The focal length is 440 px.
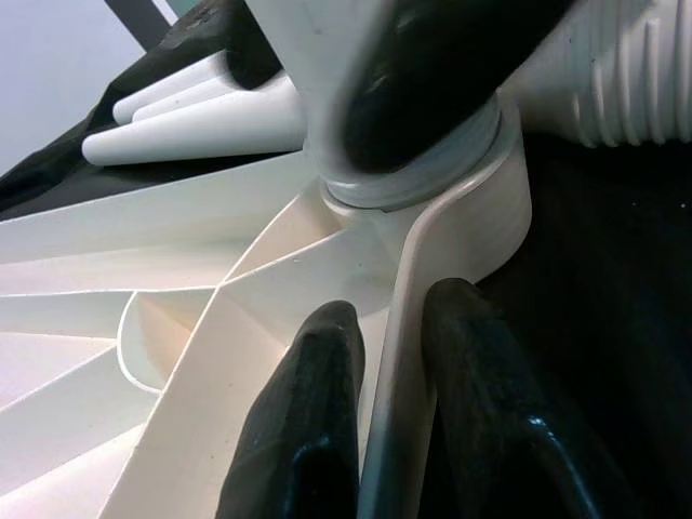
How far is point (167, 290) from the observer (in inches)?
5.68

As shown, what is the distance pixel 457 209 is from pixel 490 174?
0.010 meters

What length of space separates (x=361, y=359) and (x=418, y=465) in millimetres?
24

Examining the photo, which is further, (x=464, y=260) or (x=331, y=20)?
(x=464, y=260)

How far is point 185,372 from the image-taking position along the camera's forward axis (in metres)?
0.113

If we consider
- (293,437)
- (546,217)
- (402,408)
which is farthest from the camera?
(546,217)

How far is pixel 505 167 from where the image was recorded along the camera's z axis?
0.096 meters

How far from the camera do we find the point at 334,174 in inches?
4.02

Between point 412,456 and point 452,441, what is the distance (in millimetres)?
15

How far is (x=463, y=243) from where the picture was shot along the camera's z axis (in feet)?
0.335

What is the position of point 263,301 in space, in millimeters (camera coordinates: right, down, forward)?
(-26, 13, 132)

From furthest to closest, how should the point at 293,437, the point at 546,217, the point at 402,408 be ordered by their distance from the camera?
the point at 546,217 → the point at 402,408 → the point at 293,437

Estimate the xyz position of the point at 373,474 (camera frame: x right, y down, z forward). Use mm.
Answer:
(4, 36, 73)

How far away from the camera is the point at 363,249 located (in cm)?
11.9

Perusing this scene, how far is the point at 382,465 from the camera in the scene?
74 mm

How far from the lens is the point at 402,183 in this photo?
9.8 cm

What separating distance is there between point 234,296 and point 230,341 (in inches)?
0.53

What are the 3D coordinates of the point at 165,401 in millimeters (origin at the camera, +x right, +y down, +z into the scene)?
(-45, 35, 107)

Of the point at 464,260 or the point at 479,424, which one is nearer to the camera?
the point at 479,424

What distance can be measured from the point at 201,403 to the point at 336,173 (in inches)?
2.66

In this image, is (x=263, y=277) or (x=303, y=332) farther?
(x=263, y=277)

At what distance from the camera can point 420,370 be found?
0.292 ft
